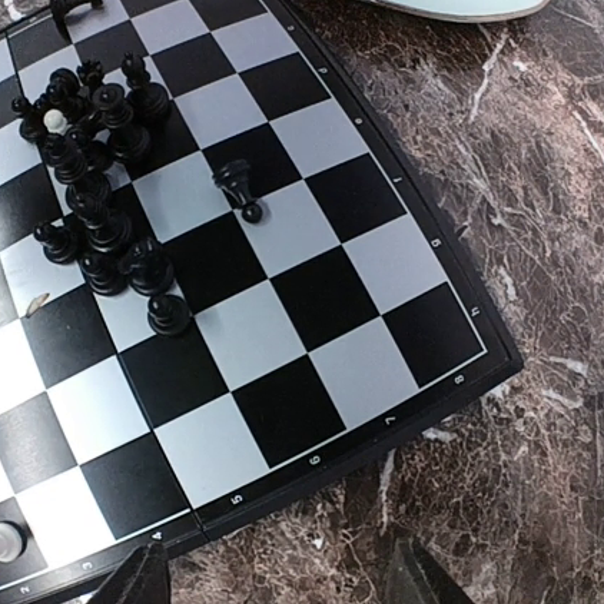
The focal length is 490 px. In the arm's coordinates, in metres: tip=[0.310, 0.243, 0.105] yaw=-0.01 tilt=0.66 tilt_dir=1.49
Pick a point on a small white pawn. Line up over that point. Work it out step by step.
Small white pawn: pixel (2, 543)
Spot straight below the gripper: (267, 510)
Error right in the picture ≈ -0.101 m
Error up in the picture ≈ -0.018 m
Picture right, in the arm's axes = (cos(yaw), sin(yaw)) = (cos(-0.01), sin(-0.01)) = (1.000, -0.010)
Picture up, in the arm's axes = (-sin(yaw), cos(yaw)) = (0.010, 1.000)
Move = error right * picture right + error up * picture up = -0.101 * (1.000, -0.010) + (-0.018) * (0.010, 1.000) = (-0.101, -0.017) m
New position = tip + move = (0.310, 0.243) + (-0.101, -0.017) = (0.209, 0.226) m
Distance to move = sqrt((-0.101)^2 + (-0.017)^2) = 0.102 m
Lined up before the move (within 0.02 m)? 0.102 >= 0.02, so no
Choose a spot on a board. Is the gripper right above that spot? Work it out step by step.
Board: pixel (345, 328)
Spot straight below the gripper: (267, 510)
Error right in the picture ≈ 0.029 m
Error up in the picture ≈ 0.066 m
Picture right, in the arm's axes = (cos(yaw), sin(yaw)) = (cos(-0.01), sin(-0.01)) = (1.000, -0.010)
Picture up, in the arm's axes = (-sin(yaw), cos(yaw)) = (0.010, 1.000)
Move = error right * picture right + error up * picture up = 0.029 * (1.000, -0.010) + 0.066 * (0.010, 1.000) = (0.030, 0.066) m
New position = tip + move = (0.310, 0.243) + (0.030, 0.066) = (0.340, 0.309) m
Distance to move = sqrt(0.030^2 + 0.066^2) = 0.072 m
Lined up (within 0.02 m)? 0.072 >= 0.02, so no
